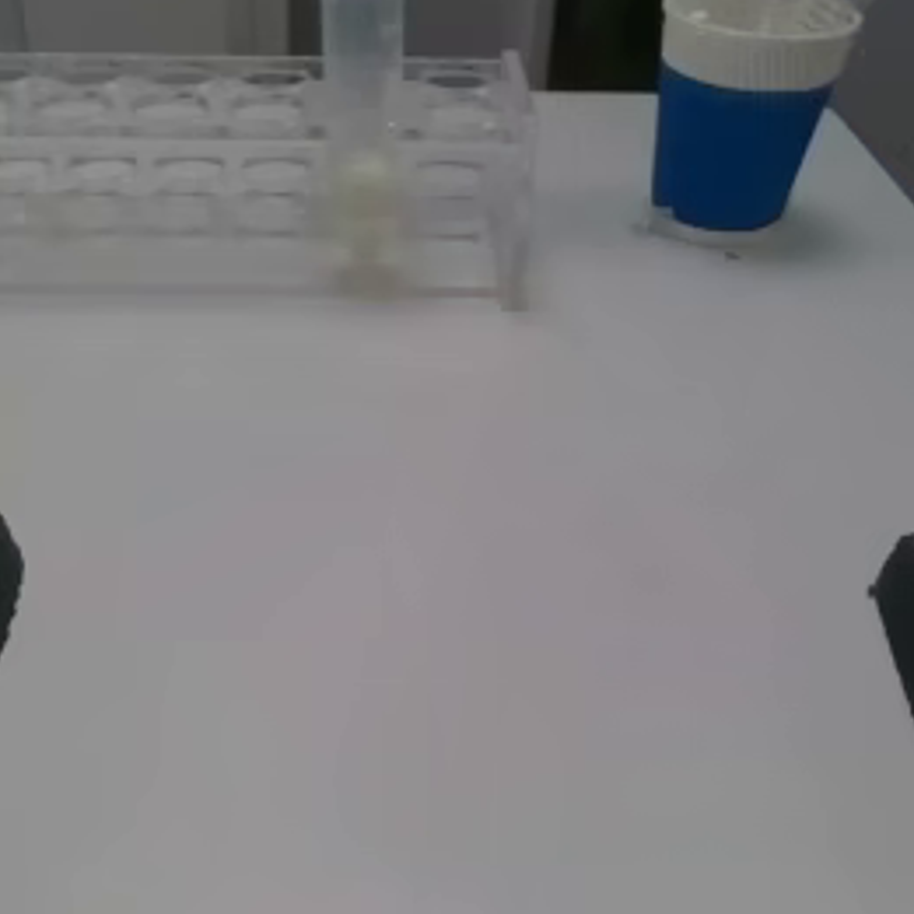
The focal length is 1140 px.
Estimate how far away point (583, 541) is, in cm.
34.7
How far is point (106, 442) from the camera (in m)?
0.383
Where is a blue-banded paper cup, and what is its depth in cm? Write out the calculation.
Pixel: (761, 36)
Endpoints: (660, 107), (818, 116)
Size in the image = √((818 - 660)² + (116 - 107)²) = 158 px
Real size ≈ 6.2 cm
Depth = focal length × real size / size in the image = 1140 × 6.2 / 158 = 44.7 cm
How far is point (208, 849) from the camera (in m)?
0.264
